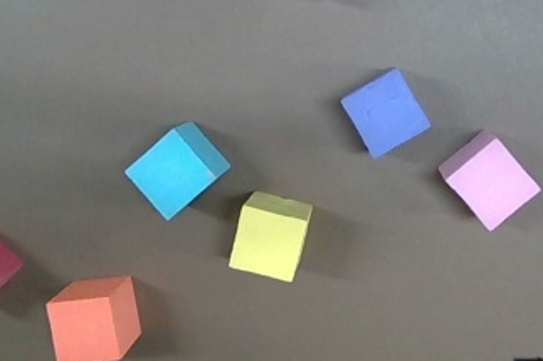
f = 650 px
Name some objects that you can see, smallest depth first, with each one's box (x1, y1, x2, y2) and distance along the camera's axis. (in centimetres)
blue cube: [341, 69, 430, 158], 56.5 cm
blue cube: [126, 123, 230, 220], 56.9 cm
light pink cube: [439, 131, 541, 232], 57.3 cm
yellow cube: [229, 191, 313, 282], 57.8 cm

